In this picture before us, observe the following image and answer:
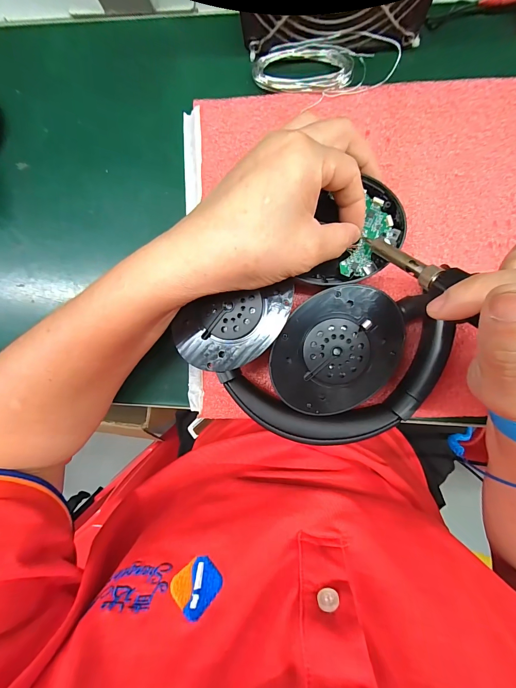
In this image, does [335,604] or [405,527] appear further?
[405,527]

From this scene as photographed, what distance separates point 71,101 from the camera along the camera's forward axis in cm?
25.2

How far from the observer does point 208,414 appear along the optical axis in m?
0.23

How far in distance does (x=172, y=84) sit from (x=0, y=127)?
143 millimetres

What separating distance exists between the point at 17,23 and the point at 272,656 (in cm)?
46.0

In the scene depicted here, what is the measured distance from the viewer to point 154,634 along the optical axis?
0.15 metres

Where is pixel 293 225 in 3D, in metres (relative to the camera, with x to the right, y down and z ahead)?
(0.017, -0.059, 0.155)

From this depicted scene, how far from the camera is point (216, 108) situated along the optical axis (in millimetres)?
229

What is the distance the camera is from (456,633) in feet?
0.56

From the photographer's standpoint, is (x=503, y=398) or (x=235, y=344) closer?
(x=503, y=398)

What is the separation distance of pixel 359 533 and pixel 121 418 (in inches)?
27.12

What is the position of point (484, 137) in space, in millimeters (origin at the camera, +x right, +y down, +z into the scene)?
(154, -140, 214)

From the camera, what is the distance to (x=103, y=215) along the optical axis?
0.826ft

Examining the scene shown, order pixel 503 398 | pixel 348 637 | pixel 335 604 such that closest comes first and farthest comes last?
1. pixel 503 398
2. pixel 348 637
3. pixel 335 604

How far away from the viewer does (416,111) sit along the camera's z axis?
21.7 centimetres

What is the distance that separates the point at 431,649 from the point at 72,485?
1153mm

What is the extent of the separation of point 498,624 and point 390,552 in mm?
64

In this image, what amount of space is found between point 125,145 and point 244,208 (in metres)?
0.17

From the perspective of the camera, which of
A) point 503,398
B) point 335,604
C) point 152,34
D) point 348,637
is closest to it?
point 503,398

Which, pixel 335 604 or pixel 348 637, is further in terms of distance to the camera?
pixel 335 604

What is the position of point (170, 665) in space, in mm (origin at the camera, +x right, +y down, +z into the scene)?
(-39, 143, 140)

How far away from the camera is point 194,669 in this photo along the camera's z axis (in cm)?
13.9

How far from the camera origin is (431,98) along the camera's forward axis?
0.709 ft
